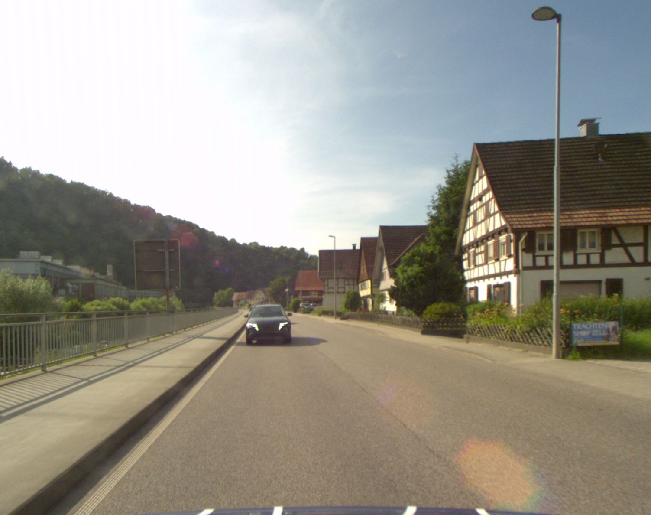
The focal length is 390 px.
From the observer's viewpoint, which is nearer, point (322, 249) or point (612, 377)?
point (612, 377)

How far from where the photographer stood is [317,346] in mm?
15811

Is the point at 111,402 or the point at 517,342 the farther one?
the point at 517,342

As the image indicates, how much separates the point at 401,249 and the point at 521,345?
30.4 m

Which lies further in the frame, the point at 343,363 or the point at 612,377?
the point at 343,363

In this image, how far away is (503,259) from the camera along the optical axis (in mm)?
21367

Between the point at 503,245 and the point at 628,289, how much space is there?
5.36 m

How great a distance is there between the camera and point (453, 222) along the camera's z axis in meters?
29.8

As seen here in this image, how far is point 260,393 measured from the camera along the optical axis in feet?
23.8

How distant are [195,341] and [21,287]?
4927 cm

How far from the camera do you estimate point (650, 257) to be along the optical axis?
19353mm

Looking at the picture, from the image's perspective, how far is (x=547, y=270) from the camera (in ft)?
63.8

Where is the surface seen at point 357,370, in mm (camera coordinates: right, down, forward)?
(756, 2875, 9824)

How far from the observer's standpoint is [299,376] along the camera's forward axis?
9.13m

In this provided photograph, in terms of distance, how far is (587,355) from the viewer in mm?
9728

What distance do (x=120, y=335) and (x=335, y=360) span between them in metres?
6.78

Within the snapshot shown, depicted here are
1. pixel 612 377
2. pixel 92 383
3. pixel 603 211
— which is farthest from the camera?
pixel 603 211

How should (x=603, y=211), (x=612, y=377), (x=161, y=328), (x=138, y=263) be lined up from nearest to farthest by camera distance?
(x=612, y=377)
(x=161, y=328)
(x=138, y=263)
(x=603, y=211)

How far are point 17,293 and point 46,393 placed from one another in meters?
56.4

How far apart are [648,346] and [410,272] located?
12.1 meters

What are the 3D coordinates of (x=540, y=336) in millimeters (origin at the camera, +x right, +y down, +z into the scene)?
(5396, 2066, 10596)

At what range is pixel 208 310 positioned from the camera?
1210 inches

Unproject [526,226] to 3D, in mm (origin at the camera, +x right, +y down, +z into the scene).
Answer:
(8906, -1260, 19392)
